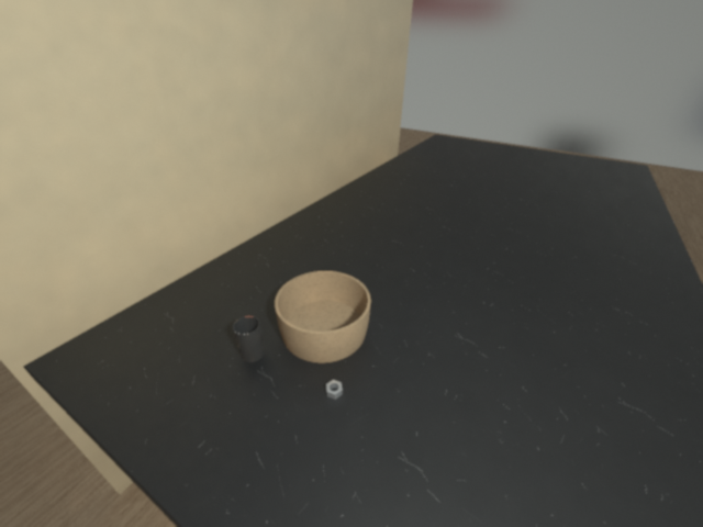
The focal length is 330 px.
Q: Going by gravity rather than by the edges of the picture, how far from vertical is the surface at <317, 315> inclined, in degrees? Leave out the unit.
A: 90
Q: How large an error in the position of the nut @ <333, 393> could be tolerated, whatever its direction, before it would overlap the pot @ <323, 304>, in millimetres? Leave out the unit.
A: 36
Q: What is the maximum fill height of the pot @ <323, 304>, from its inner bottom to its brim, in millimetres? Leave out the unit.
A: 58
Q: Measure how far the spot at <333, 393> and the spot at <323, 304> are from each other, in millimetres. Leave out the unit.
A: 176
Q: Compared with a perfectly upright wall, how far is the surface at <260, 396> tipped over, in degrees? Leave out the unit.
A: 90
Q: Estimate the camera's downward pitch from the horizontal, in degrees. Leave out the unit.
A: 34
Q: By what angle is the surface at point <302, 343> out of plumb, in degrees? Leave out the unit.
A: 3
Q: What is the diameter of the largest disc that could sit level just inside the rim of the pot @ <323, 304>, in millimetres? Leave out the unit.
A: 133
